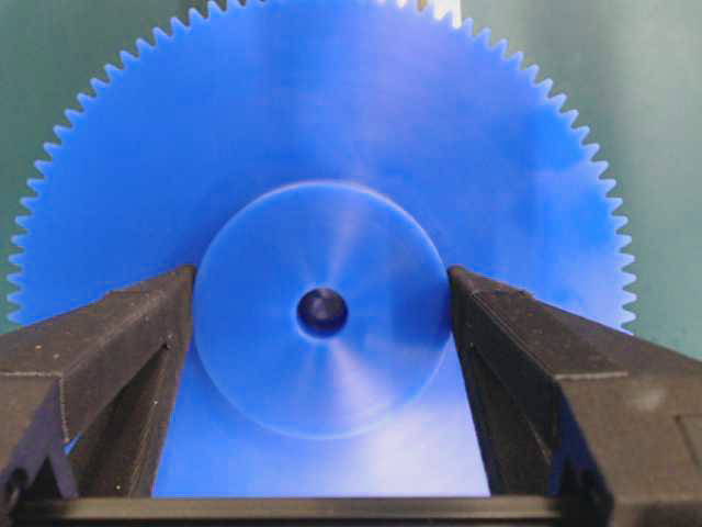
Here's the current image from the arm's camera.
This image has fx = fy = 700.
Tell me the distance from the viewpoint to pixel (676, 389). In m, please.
0.091 m, roughly.
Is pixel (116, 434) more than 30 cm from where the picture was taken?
No.
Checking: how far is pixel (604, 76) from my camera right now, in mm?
About 227 mm.
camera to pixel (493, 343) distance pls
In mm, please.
About 125 mm.
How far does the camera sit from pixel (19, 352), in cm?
10.6 cm from the camera.
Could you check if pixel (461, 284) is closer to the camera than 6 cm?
No.
